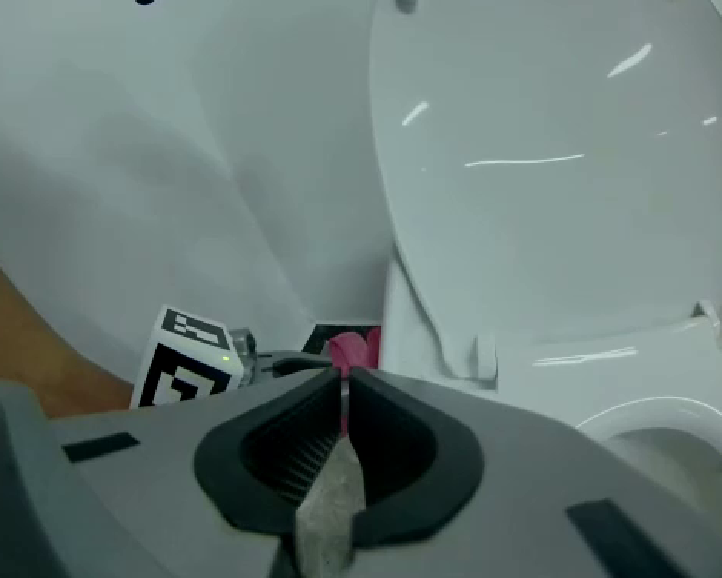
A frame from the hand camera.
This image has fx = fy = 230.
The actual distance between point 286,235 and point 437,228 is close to 22.0 inches.
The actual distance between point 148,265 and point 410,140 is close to 22.5 inches.
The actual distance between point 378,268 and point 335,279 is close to 5.7 inches.
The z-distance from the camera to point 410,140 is 5.7 inches.
